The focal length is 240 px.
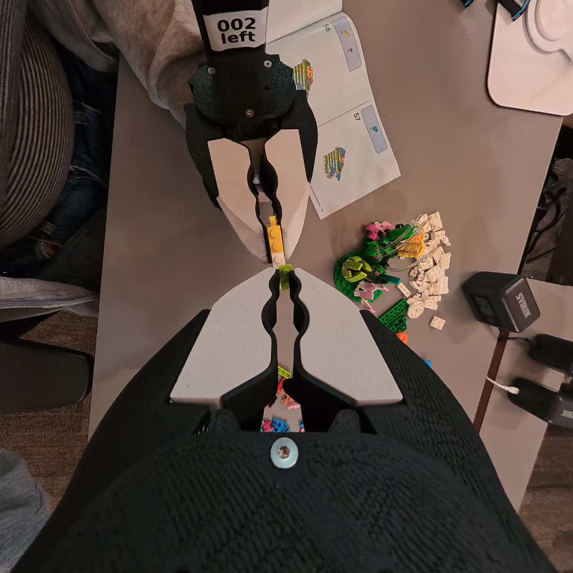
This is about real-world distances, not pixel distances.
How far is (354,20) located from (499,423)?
64.8 centimetres

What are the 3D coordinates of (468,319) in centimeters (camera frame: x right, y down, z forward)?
(28.9, 5.2, 38.1)

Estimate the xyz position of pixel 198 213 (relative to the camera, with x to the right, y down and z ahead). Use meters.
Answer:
(-0.102, -0.085, 0.278)

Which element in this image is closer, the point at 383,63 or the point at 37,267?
the point at 383,63

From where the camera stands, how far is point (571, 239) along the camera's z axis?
0.403 m

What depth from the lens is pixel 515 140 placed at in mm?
346

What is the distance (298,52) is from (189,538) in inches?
15.08

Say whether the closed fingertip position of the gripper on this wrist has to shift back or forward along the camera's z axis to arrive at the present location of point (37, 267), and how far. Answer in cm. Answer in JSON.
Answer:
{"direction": "forward", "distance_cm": 18.8}

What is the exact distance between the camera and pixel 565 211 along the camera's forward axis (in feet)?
1.485

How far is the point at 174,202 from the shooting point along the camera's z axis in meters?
0.271

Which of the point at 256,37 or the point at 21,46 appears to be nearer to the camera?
the point at 256,37

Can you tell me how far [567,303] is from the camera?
417mm

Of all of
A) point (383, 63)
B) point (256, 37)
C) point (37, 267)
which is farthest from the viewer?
point (37, 267)

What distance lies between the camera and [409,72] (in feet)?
0.987

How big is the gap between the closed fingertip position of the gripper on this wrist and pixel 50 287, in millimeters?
292

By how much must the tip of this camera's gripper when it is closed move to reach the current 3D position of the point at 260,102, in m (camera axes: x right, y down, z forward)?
(-0.017, -0.121, 0.024)

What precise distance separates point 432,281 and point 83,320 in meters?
1.164

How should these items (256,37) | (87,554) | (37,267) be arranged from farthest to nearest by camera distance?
(37,267) → (256,37) → (87,554)

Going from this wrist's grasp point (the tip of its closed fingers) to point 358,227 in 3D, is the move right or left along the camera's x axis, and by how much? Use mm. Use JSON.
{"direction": "right", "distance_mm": 97}

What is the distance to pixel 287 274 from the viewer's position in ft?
0.462

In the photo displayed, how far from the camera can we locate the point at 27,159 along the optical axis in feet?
0.769

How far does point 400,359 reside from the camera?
7.5 centimetres

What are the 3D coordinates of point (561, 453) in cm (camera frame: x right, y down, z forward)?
(182.5, 110.8, 159.6)

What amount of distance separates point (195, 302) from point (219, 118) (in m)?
0.197

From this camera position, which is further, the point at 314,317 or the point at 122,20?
the point at 122,20

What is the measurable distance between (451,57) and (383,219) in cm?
21.9

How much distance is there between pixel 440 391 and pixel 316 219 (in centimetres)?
26.7
